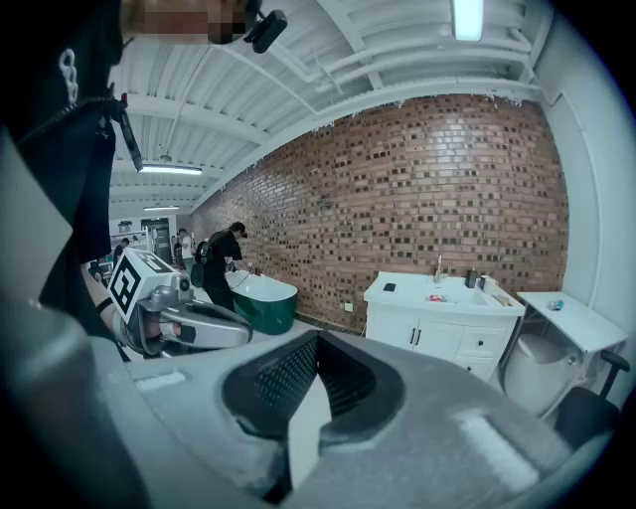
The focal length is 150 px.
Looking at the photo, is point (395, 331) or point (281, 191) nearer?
point (395, 331)

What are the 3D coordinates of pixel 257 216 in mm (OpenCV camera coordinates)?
(-967, -612, 2235)

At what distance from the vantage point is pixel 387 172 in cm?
117.2

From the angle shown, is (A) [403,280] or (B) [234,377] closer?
(B) [234,377]

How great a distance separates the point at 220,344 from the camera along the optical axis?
13.3 centimetres

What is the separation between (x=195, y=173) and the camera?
205.2 cm

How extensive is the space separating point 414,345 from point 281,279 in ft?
5.837

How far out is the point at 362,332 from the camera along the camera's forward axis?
153.1 cm

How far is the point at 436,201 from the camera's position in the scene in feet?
3.263

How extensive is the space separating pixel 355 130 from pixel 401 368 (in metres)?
1.795

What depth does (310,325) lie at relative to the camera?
1901 mm

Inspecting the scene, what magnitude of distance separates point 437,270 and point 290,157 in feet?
6.662

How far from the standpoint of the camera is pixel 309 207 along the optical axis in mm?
1681

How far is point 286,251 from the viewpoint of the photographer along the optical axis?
1.982m

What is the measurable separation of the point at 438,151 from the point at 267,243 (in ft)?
7.474

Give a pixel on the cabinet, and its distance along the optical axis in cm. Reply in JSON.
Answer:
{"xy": [438, 329], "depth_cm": 72.4}

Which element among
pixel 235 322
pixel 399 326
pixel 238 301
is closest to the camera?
pixel 235 322

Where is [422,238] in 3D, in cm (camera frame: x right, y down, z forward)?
(86.3, -14.1, 110.4)

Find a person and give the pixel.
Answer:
(224, 259)
